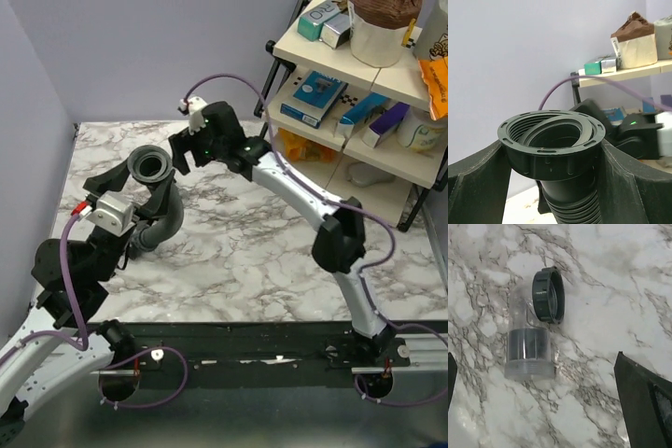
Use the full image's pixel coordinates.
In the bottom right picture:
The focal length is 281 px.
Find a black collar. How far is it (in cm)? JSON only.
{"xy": [548, 294], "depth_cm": 31.2}
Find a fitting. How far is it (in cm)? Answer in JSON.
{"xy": [528, 347], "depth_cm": 31.0}
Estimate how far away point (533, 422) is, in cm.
33.6
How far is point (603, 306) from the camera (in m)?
0.358
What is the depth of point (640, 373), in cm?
11.3
